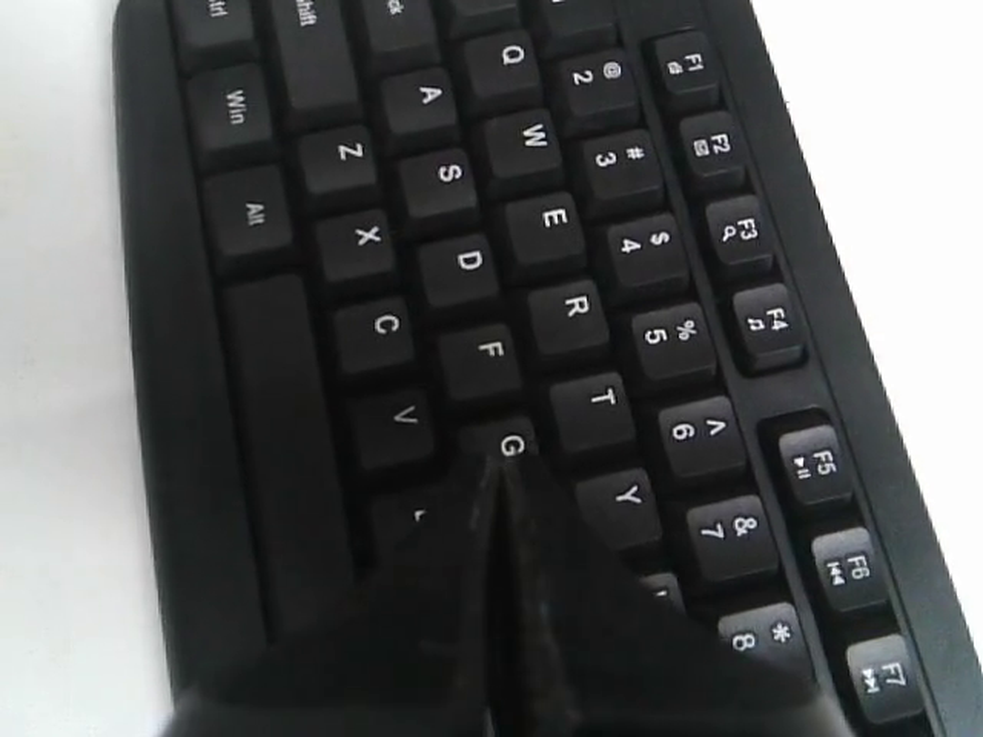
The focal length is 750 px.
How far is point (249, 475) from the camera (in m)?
0.143
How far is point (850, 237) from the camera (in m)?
0.174
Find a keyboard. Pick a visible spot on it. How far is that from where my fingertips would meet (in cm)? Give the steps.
Where the fingertips would meet: pixel (500, 550), depth ≈ 12.0 cm
Keyboard: pixel (435, 231), depth ≈ 15.3 cm
Ahead = object depth − fingertip depth = 15.3 − 12.0 = 3.3 cm
Right of the fingertips ≈ -1.3 cm
Down from the fingertips ≈ -5.5 cm
Straight-line distance = √(ahead² + right² + down²) = √(3.3² + (-1.3)² + (-5.5)²) = 6.5 cm
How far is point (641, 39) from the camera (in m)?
0.162
